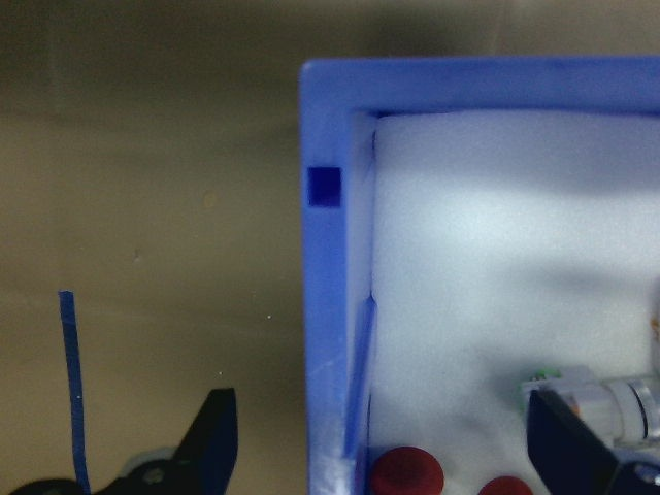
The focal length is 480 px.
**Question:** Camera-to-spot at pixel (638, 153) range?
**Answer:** 20.6 cm

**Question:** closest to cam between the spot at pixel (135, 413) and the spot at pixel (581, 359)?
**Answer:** the spot at pixel (581, 359)

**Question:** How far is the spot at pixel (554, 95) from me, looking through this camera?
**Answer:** 11.1 cm

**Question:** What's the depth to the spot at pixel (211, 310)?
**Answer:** 27.8 cm

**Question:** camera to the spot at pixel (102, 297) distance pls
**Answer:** 28.4 cm

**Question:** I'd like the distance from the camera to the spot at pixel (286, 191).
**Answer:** 25.2 cm

